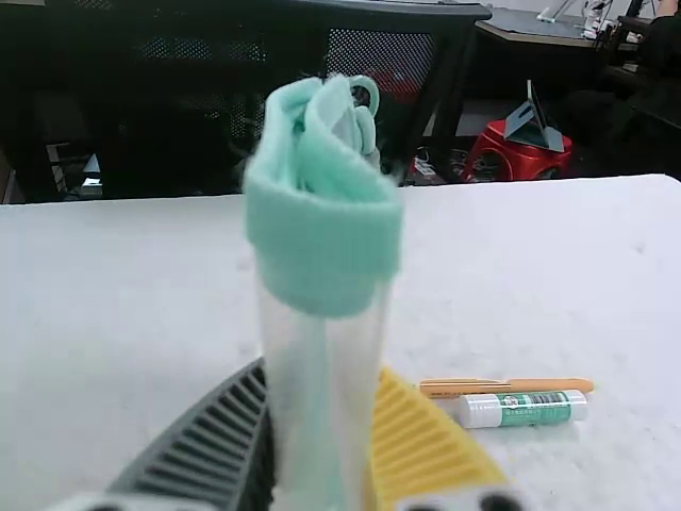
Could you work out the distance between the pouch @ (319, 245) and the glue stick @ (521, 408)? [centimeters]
24.1 centimetres
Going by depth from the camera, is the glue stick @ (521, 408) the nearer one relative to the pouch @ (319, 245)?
nope
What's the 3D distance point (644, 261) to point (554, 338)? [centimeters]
16.0 centimetres
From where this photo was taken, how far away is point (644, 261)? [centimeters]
44.4 centimetres
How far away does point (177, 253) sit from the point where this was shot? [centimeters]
40.3 centimetres
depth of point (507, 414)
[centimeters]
29.0 centimetres
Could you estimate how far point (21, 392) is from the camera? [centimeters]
29.0 centimetres
